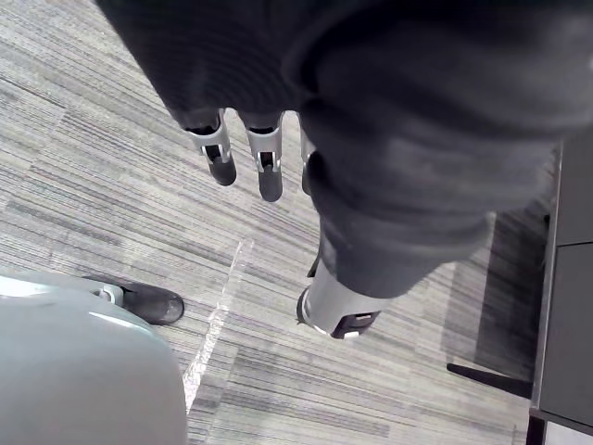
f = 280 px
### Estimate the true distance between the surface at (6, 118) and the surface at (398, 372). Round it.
~101 centimeters

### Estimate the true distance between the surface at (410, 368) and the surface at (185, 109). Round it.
~87 centimeters

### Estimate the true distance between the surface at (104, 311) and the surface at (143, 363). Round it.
~5 centimeters

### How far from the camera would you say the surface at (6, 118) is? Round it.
~48 centimeters

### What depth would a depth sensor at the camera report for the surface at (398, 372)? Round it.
~76 centimeters

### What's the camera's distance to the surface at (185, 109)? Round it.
~8 centimeters

